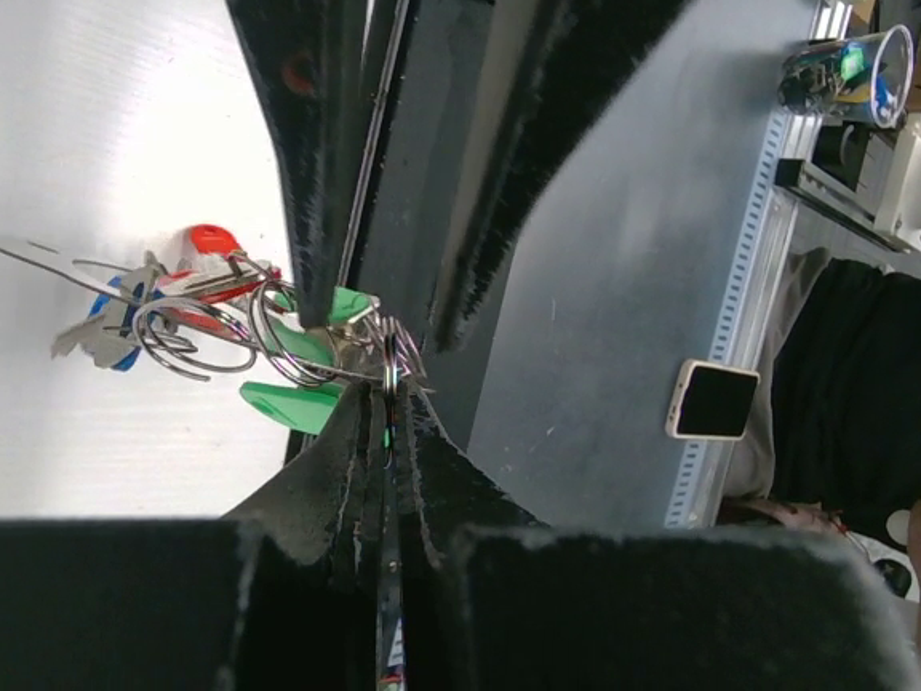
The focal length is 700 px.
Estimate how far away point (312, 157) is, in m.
0.10
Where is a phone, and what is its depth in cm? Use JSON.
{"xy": [717, 387], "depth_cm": 72.2}
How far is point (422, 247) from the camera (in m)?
0.45
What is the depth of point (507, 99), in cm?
9.1
